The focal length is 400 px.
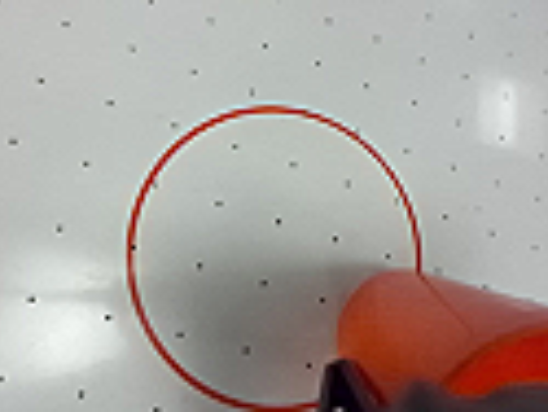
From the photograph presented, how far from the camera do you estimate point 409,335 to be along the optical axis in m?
0.11

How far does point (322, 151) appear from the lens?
7.05 inches

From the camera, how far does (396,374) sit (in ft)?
0.35

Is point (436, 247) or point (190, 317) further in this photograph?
point (436, 247)

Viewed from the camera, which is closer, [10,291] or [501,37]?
[10,291]

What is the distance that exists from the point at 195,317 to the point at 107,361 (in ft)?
0.11

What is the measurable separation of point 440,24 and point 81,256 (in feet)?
0.68

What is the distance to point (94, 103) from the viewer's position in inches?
6.34

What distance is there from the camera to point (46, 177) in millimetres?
152

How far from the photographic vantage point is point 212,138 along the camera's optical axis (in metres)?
0.17

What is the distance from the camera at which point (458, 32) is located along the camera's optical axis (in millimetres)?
211

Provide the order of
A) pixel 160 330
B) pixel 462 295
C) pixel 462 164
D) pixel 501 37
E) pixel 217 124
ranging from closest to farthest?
pixel 462 295
pixel 160 330
pixel 217 124
pixel 462 164
pixel 501 37

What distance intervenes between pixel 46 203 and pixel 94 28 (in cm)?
7.5

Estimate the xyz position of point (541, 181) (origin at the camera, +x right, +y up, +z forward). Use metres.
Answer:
(0.141, 0.013, 0.205)

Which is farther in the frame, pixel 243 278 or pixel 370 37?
pixel 370 37

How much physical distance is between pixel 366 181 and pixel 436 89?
67 millimetres

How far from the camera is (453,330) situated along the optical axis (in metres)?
0.10

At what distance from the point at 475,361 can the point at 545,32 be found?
0.23 m

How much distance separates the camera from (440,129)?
19.6cm

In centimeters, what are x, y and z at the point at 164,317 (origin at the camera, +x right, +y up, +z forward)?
(-4.1, -4.2, 15.1)

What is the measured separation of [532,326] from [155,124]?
145 mm

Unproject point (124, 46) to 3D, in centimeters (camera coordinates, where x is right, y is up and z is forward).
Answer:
(-6.2, 6.7, 16.8)

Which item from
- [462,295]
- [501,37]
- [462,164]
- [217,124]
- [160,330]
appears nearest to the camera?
[462,295]
